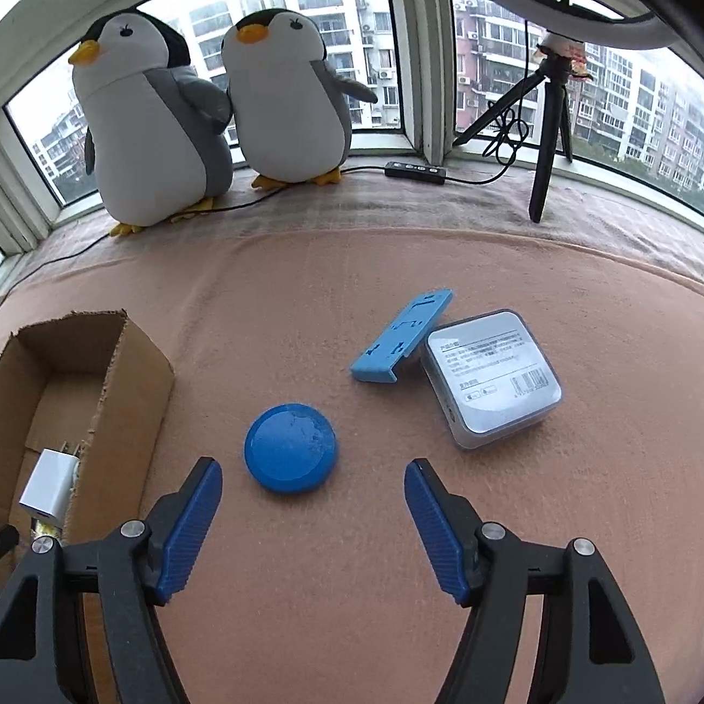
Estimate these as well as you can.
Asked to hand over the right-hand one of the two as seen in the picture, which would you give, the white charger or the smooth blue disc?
the smooth blue disc
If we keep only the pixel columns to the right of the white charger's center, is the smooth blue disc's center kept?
yes
